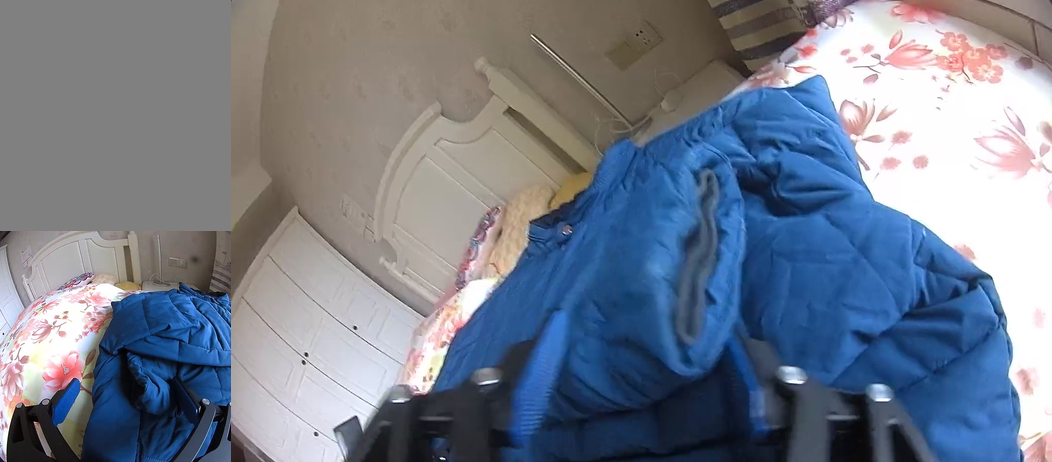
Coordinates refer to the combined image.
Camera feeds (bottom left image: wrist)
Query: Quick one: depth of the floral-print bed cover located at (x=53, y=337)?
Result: 184 mm
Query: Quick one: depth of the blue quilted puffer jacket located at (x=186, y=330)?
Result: 100 mm
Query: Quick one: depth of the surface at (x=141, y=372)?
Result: 94 mm
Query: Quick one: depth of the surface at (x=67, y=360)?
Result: 174 mm
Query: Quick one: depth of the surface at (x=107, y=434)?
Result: 75 mm
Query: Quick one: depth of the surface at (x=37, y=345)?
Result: 166 mm
